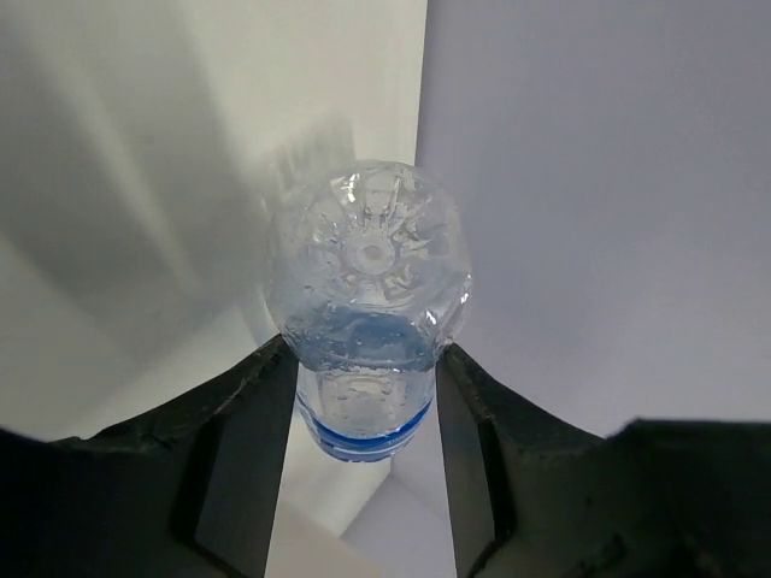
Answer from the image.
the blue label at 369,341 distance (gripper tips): 0.8 inches
